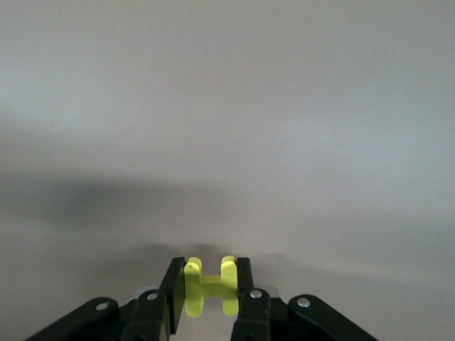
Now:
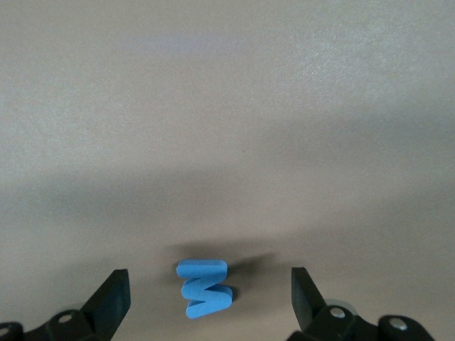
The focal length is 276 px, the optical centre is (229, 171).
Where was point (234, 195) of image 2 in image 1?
[11, 295]
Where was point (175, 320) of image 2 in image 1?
out of view
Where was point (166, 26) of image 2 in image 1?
[9, 148]
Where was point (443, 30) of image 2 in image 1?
[207, 227]
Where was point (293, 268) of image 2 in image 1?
on the gripper
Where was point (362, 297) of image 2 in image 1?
out of view
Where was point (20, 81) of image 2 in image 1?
out of view
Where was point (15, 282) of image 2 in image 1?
out of view
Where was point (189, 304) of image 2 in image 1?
out of view
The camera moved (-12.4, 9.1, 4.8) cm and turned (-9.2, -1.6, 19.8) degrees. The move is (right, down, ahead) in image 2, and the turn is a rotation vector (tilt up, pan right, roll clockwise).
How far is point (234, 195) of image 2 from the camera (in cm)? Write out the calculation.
In image 1: (11, 295)
Lens distortion: small
Corrected for the turn = (11, 295) rotated by (9.2, 1.6, -19.8) degrees = (81, 302)
Disparity in x = 81 − 234 = -153 px
Pixels from centre = 81 − 229 = -148 px
Depth = (focal length × move right − pixels from centre × move ahead) / disparity = (276 × (-12.4) − (-148) × 4.8) / (-153) = (-3422.4 − (-710.4)) / (-153) = -2712 / (-153) = 17.7 cm
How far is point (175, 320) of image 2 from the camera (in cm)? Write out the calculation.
In image 1: out of view, so can't triangulate
Depth by eye ≈ 18.8 cm
